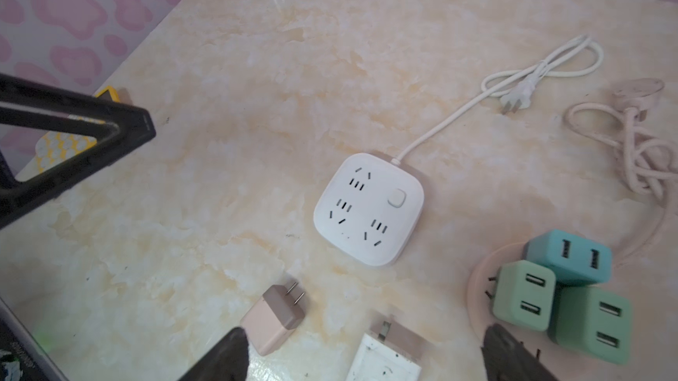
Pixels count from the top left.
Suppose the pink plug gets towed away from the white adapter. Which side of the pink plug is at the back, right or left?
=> right
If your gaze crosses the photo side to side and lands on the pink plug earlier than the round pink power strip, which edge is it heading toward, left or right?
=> right
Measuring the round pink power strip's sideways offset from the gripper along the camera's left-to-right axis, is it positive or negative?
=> positive
